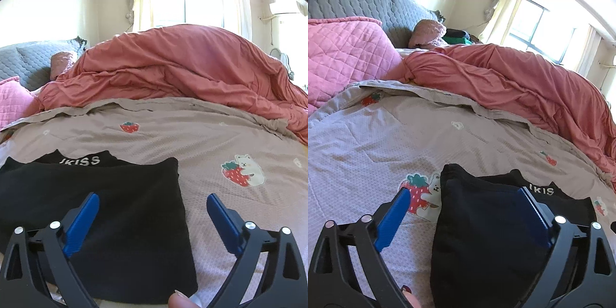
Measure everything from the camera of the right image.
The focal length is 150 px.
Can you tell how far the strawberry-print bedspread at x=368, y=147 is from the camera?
229 mm from the camera.
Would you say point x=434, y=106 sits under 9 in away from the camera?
no
